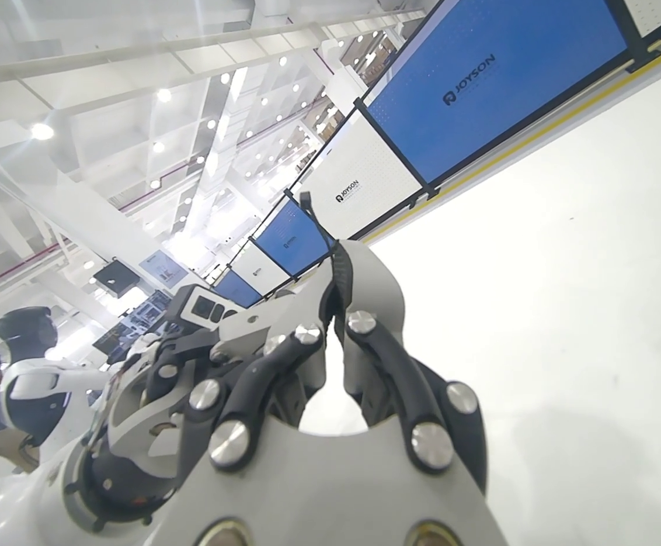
Prompt: When you look at this photo, can you tell me which of the two, the spot at pixel x=451, y=185 or the spot at pixel x=608, y=388, is positioned farther away from the camera that took it?
Response: The spot at pixel x=451, y=185

Prompt: Find the depth of the spot at pixel x=577, y=482.
Response: 14 centimetres

Prompt: How far does the camera sit from the spot at pixel x=36, y=114?
Response: 423 centimetres

Prompt: Camera-to-spot at pixel x=220, y=189 range?
Response: 714 centimetres

Prompt: Identify the one closer to the camera: the spot at pixel x=392, y=218 or the spot at pixel x=152, y=241.
Response: The spot at pixel x=392, y=218

